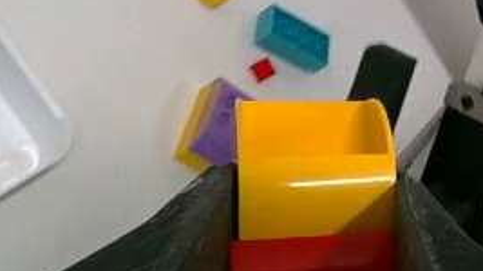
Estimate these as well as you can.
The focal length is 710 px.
If you scatter-plot the objects' pixel coordinates on matplotlib's default y-up axes without inverting them, which of the teal brick @ (292, 37) or the purple brick @ (210, 125) is plotted higher?
A) the purple brick
B) the teal brick

A)

If you crop this photo a little at a time from the bottom edge, which of the purple brick @ (210, 125) or the teal brick @ (292, 37) gets cut off first?
A) the purple brick
B) the teal brick

A)

If the purple brick @ (210, 125) were moved halfway toward the teal brick @ (292, 37), would it then be right of the teal brick @ (292, 37) in the camera's view?
A) yes
B) no

B)

If the photo were rotated 90 degrees clockwise, would the purple brick @ (210, 125) appear below or above the teal brick @ (292, 37)?
A) below
B) above

B)

